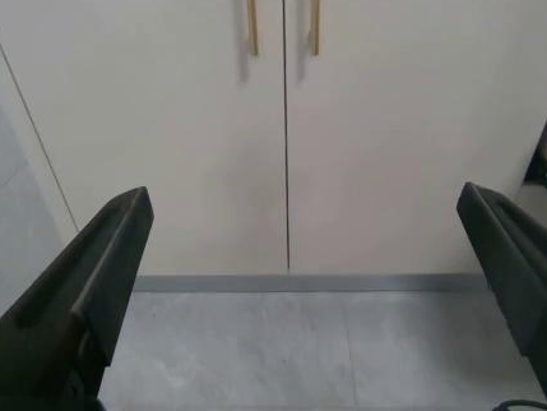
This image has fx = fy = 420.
The point at (517,137) is it farther from camera than the point at (265,230)? No.
Please give distance of the point at (292,305) from the grey floor at pixel (251,364). A rough figure will do. 16 centimetres.
What distance separates the grey floor at pixel (251,364) from the camera? A rough figure will do. 79 centimetres.
